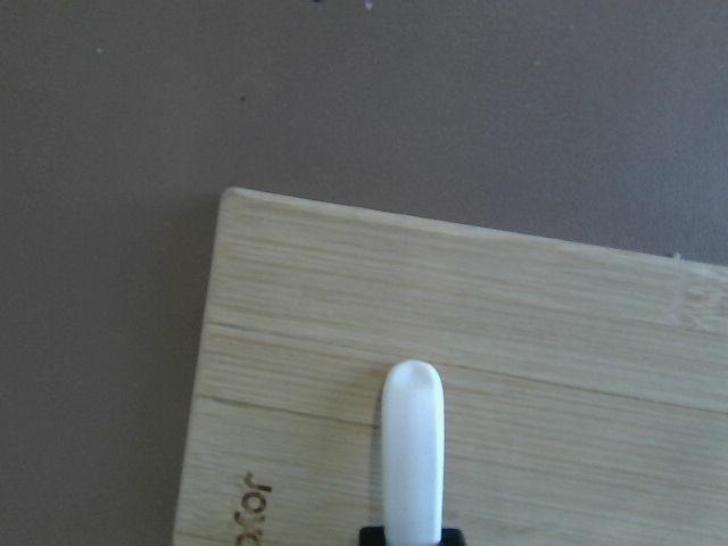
I'd like the distance from the camera to the surface at x=571, y=491. (in inches) Number only.
6.2
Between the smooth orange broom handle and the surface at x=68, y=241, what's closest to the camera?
no smooth orange broom handle in this image
The surface at x=325, y=36 is how far from the camera in inches? Number only.
6.6
Is the handle less than 10 inches from the camera?
yes
